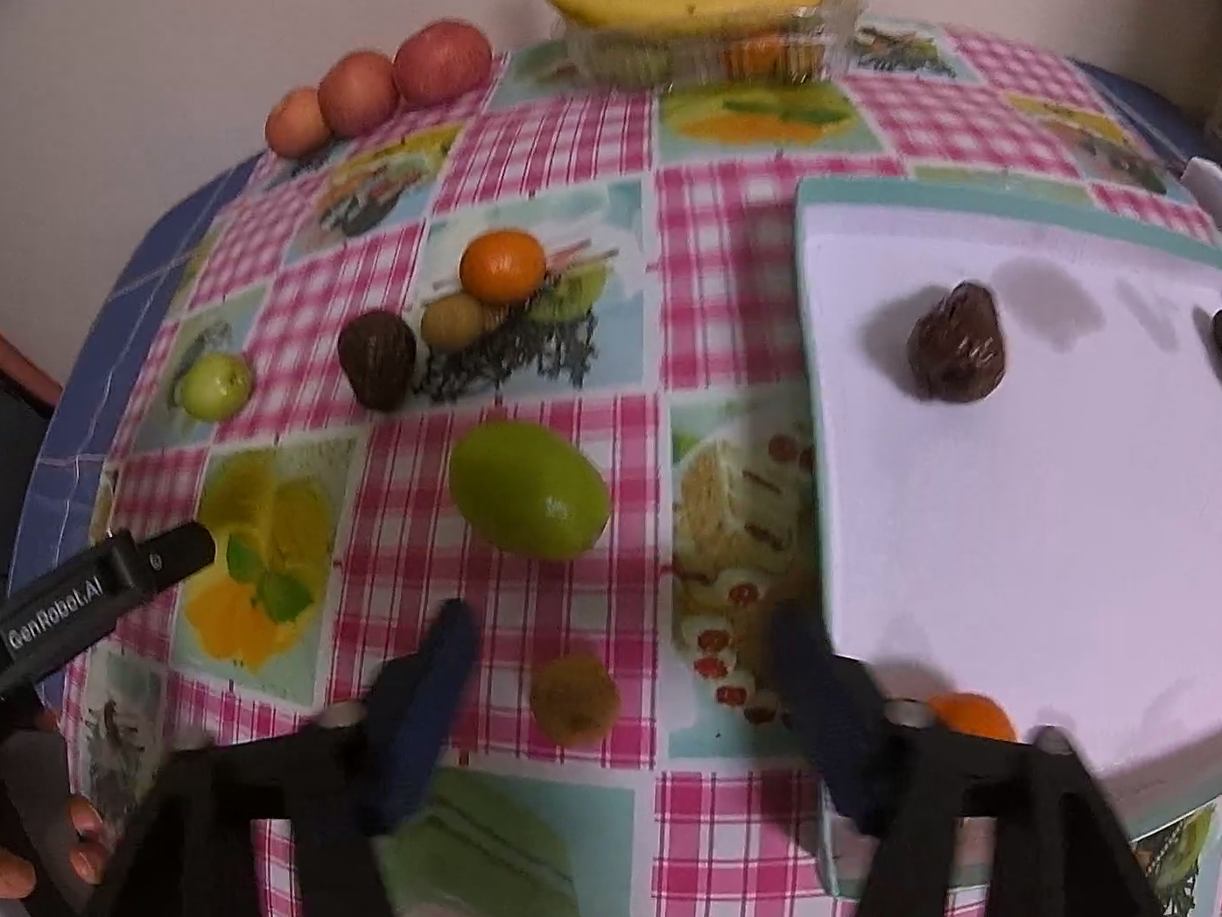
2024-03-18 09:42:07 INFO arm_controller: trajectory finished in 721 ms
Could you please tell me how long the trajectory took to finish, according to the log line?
721 ms

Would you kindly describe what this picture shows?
Various fruits are spread over a pink and white patterned tablecloth beside a white tray with a teal rim, with dark gripper fingers in the foreground.

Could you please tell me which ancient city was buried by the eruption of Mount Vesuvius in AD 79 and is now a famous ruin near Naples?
Pompeii

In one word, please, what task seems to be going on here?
Sorting

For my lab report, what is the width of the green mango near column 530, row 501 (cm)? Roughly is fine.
5

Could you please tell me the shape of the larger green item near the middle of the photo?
It is a smooth oval.

